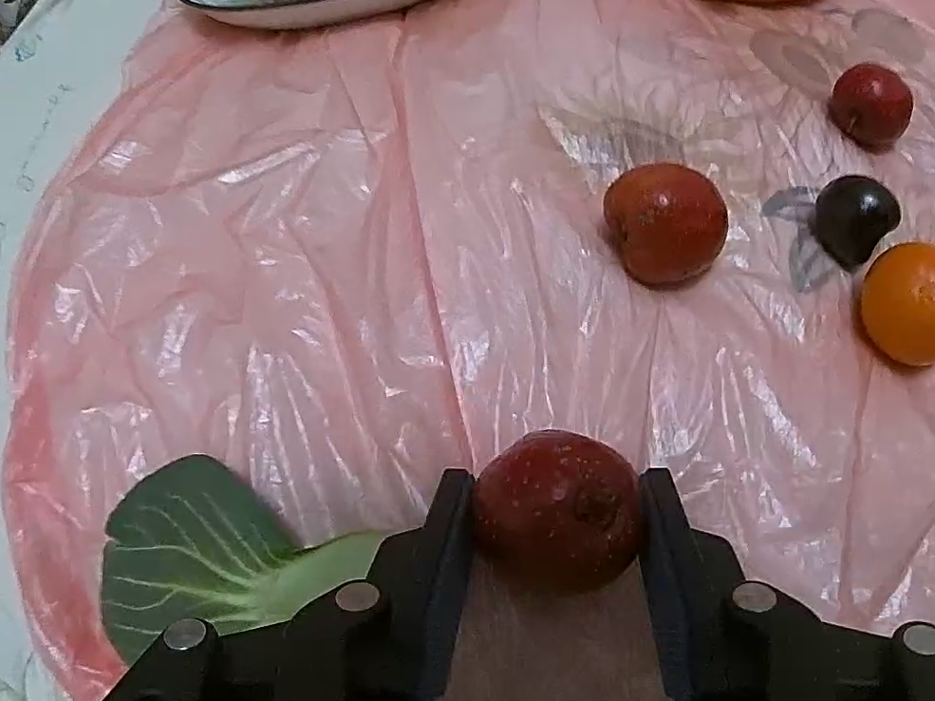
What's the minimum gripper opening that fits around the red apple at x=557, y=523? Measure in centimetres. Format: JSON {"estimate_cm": 3.0}
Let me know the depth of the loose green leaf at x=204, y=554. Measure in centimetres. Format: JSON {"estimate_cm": 11.0}
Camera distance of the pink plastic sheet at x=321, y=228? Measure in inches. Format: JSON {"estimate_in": 6.0}
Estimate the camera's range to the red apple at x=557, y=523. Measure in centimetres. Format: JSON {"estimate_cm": 9.4}
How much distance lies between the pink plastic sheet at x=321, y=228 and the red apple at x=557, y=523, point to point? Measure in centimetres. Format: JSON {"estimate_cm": 10.6}
